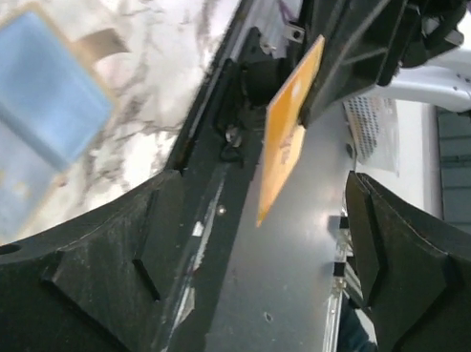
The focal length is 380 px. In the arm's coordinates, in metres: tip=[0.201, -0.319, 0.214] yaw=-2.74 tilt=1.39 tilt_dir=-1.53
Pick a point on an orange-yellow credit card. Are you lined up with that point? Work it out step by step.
Orange-yellow credit card: pixel (284, 134)
Spot straight below the gripper: (3, 203)
Error right in the picture ≈ 0.012 m
Error up in the picture ≈ 0.022 m
Picture right, in the arm's axes = (cos(yaw), sin(yaw)) = (cos(-2.74), sin(-2.74)) = (-0.920, -0.391)
Picture up, in the arm's axes = (-sin(yaw), cos(yaw)) = (0.391, -0.920)
Move = error right × picture right + error up × picture up = 0.012 × (-0.920, -0.391) + 0.022 × (0.391, -0.920) = (-0.002, -0.025) m
Target = tip + move = (0.201, -0.319) + (-0.002, -0.025) = (0.199, -0.344) m
Distance to move = √((-0.002)² + (-0.025)²) = 0.025 m
Lined up (within 0.02 m)? 0.025 ≥ 0.02, so no
